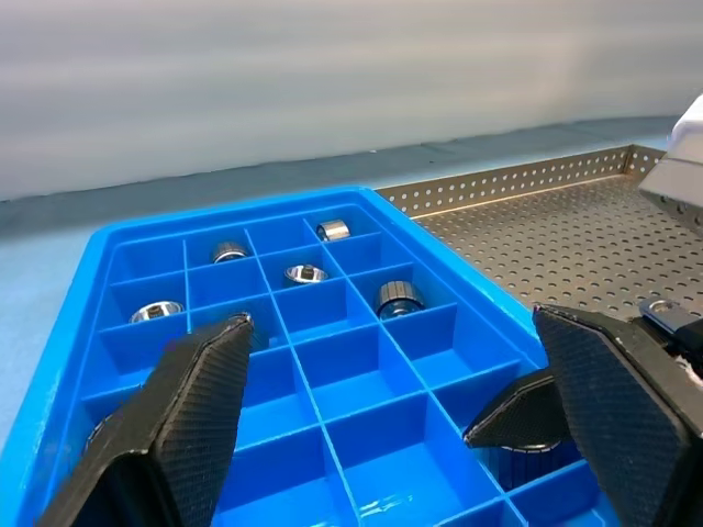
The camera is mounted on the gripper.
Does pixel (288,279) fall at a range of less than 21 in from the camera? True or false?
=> True
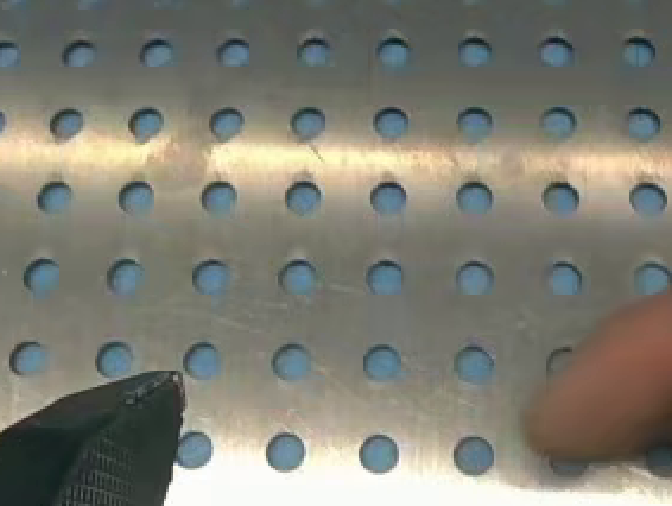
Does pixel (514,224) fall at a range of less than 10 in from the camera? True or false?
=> True
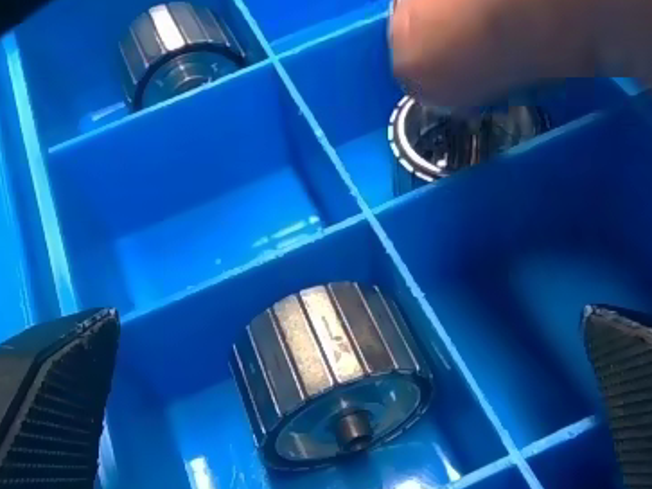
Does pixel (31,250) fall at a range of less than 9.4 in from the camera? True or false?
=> True
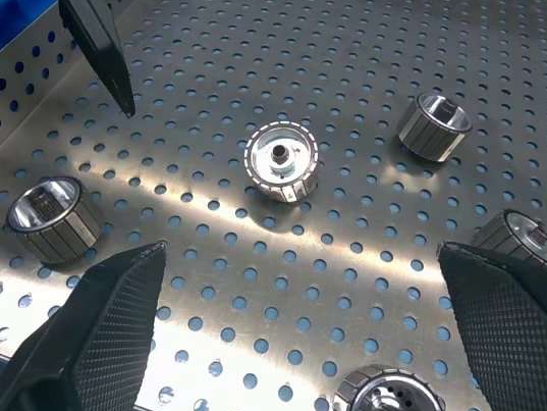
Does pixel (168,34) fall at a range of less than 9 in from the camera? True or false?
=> False
